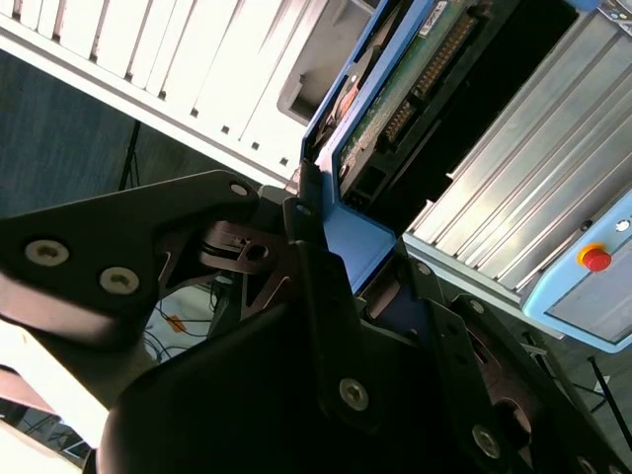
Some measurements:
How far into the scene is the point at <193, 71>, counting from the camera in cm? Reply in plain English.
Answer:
About 43.2 centimetres from the camera.
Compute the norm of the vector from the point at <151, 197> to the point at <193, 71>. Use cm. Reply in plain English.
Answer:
39.5 centimetres or so.
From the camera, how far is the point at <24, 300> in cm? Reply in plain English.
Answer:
The depth is 6.3 centimetres.
